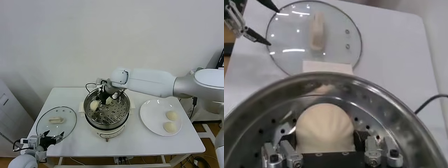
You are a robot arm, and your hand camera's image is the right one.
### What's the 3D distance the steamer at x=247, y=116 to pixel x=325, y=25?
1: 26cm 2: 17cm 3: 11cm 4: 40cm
4

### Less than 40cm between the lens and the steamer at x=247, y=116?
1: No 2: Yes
2

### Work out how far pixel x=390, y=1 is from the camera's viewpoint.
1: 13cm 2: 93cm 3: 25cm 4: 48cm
2

